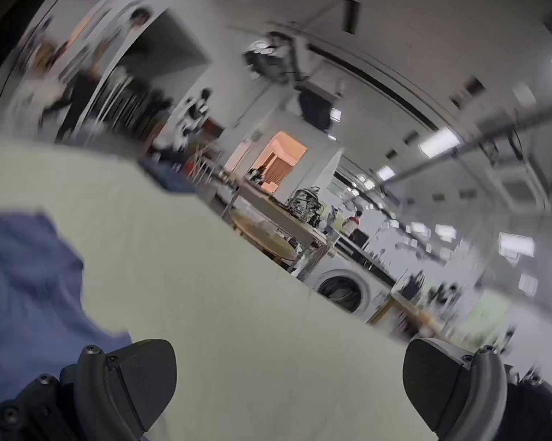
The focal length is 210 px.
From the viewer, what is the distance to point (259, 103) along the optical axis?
5.58 metres

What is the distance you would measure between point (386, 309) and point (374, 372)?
2.953ft

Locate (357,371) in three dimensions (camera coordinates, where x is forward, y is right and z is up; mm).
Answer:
(544, 277, -519)

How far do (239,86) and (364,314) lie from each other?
5.78 meters

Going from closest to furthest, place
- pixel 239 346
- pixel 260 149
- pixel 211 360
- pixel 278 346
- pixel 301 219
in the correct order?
1. pixel 211 360
2. pixel 239 346
3. pixel 278 346
4. pixel 301 219
5. pixel 260 149

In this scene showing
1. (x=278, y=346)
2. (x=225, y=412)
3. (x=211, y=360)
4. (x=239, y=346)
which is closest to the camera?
(x=225, y=412)

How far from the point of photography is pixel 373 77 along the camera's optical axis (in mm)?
3200

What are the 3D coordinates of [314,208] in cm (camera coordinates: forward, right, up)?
(168.1, 31.5, 10.1)

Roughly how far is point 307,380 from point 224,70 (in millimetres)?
5531

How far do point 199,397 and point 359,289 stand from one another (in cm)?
139.0

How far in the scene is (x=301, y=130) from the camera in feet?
20.12

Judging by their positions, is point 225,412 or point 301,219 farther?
point 301,219

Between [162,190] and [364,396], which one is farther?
[162,190]

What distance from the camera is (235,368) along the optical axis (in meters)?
0.30

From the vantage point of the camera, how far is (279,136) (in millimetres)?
6284

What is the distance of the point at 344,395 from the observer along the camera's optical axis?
15.42 inches

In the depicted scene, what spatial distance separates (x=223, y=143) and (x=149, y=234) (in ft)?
19.48

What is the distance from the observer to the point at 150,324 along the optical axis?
0.861ft

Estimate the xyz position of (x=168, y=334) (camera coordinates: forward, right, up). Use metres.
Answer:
(0.272, -0.178, -0.180)

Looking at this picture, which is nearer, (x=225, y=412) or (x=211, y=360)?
(x=225, y=412)

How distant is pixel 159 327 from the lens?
270mm

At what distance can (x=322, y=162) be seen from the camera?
20.101 feet

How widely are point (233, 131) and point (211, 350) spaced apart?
6222 mm
